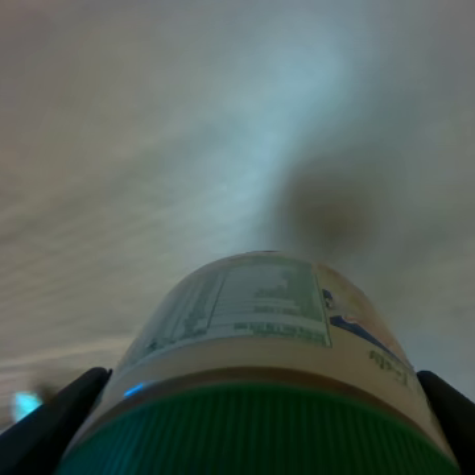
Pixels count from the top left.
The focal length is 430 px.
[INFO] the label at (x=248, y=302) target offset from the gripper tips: 0.3 cm to the left, 2.5 cm up, 0.1 cm back
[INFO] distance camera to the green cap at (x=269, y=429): 5.7 cm
